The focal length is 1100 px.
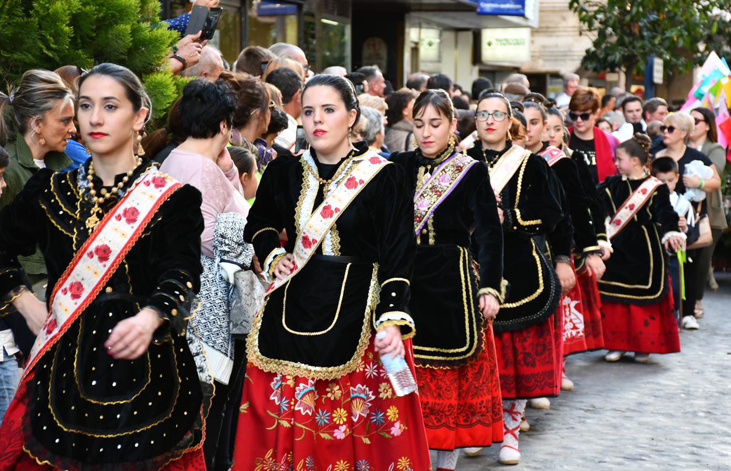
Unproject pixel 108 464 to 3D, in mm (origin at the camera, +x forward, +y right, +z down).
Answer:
(3416, -801, 714)

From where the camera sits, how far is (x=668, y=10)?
21219mm

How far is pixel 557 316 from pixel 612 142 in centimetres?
455

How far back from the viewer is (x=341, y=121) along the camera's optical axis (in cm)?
446

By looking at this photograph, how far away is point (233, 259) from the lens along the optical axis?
488 centimetres

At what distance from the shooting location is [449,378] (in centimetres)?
566

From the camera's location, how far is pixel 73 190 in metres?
3.62

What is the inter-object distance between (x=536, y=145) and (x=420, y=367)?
2.44 metres

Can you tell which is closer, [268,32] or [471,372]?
[471,372]

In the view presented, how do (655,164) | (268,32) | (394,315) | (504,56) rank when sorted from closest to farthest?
(394,315)
(655,164)
(268,32)
(504,56)

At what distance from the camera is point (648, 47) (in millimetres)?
21062

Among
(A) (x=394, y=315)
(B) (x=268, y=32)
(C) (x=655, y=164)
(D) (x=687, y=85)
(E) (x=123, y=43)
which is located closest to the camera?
(A) (x=394, y=315)

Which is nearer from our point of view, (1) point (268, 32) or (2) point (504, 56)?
(1) point (268, 32)

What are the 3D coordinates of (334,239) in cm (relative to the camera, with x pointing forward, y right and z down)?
(443, -12, 2)

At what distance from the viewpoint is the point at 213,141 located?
4859mm

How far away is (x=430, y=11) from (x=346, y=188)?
19237 millimetres

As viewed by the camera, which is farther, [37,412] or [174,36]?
[174,36]

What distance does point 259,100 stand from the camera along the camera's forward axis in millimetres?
5914

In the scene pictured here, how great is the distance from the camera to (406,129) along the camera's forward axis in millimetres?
9820

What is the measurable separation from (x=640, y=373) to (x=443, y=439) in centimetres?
382

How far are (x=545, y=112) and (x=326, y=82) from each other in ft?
11.9

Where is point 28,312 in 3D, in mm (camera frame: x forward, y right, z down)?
(3611, -1109, 253)

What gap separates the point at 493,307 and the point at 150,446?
7.85 feet
